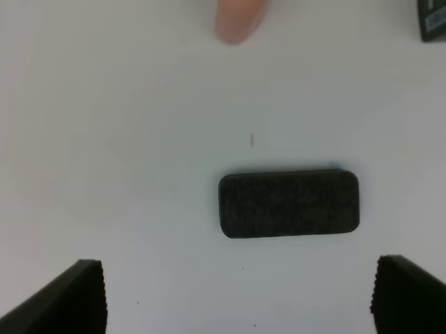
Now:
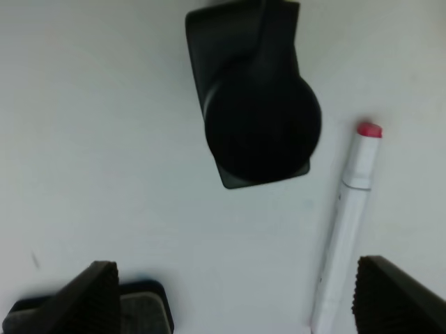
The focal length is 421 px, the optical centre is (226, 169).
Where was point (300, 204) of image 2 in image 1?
out of view
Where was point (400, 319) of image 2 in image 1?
on the gripper
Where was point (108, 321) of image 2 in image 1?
on the gripper
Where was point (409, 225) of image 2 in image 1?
out of view
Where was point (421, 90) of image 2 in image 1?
out of view
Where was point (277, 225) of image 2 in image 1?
out of view
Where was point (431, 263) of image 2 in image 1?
out of view
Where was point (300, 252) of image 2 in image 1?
out of view
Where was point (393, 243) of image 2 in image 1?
out of view
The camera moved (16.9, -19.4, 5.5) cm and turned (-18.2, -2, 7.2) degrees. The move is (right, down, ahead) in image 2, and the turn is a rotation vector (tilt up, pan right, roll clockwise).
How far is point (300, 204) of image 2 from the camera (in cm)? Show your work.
Match in image 1: out of view, so can't triangulate
Depth: about 26.4 cm
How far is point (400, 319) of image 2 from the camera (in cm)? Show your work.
Match in image 1: it moves with the camera, so can't triangulate
Depth: about 9.4 cm
